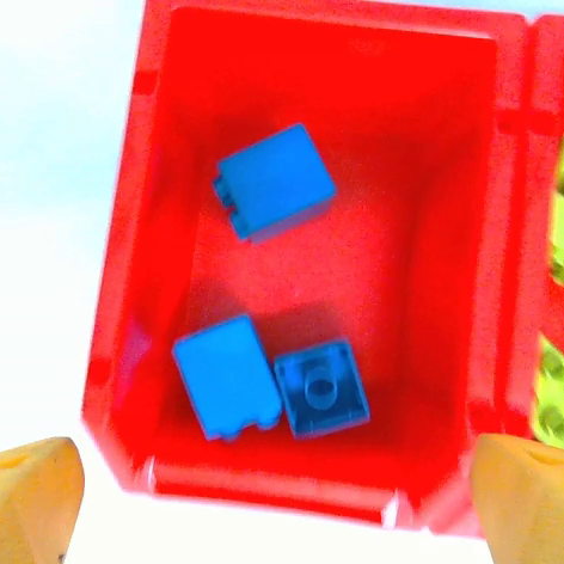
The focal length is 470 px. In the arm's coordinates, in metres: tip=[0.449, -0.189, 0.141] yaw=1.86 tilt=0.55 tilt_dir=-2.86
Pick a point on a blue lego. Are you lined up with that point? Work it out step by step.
Blue lego: pixel (222, 365)
Going straight down, the gripper lands at: (274, 399)
Gap right in the image ≈ -0.020 m
Gap up in the image ≈ 0.014 m
Image right, in the arm's axes = (cos(yaw), sin(yaw)) = (cos(1.86), sin(1.86)) = (-0.285, 0.958)
Image up, in the arm's axes = (-sin(yaw), cos(yaw)) = (-0.958, -0.285)
Move = gap right × image right + gap up × image up = -0.020 × (-0.285, 0.958) + 0.014 × (-0.958, -0.285) = (-0.008, -0.023) m
New position = tip + move = (0.449, -0.189) + (-0.008, -0.023) = (0.441, -0.212) m
Distance to move = √((-0.008)² + (-0.023)²) = 0.024 m
Lined up (within 0.02 m)? 0.024 ≥ 0.02, so no
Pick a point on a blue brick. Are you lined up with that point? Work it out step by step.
Blue brick: pixel (318, 376)
Going straight down, the gripper lands at: (274, 399)
Gap right in the image ≈ 0.018 m
Gap up in the image ≈ 0.007 m
Image right, in the arm's axes = (cos(yaw), sin(yaw)) = (cos(1.86), sin(1.86)) = (-0.285, 0.958)
Image up, in the arm's axes = (-sin(yaw), cos(yaw)) = (-0.958, -0.285)
Move = gap right × image right + gap up × image up = 0.018 × (-0.285, 0.958) + 0.007 × (-0.958, -0.285) = (-0.012, 0.015) m
New position = tip + move = (0.449, -0.189) + (-0.012, 0.015) = (0.437, -0.174) m
Distance to move = √((-0.012)² + 0.015²) = 0.019 m
Lined up (within 0.02 m)? 0.019 < 0.02, so yes
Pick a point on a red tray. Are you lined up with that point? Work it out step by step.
Red tray: pixel (422, 268)
Going straight down, the gripper lands at: (274, 399)
Gap right in the image ≈ 0.061 m
Gap up in the image ≈ 0.051 m
Image right, in the arm's axes = (cos(yaw), sin(yaw)) = (cos(1.86), sin(1.86)) = (-0.285, 0.958)
Image up, in the arm's axes = (-sin(yaw), cos(yaw)) = (-0.958, -0.285)
Move = gap right × image right + gap up × image up = 0.061 × (-0.285, 0.958) + 0.051 × (-0.958, -0.285) = (-0.066, 0.044) m
New position = tip + move = (0.449, -0.189) + (-0.066, 0.044) = (0.383, -0.145) m
Distance to move = √((-0.066)² + 0.044²) = 0.079 m
Lined up (within 0.02 m)? 0.079 ≥ 0.02, so no
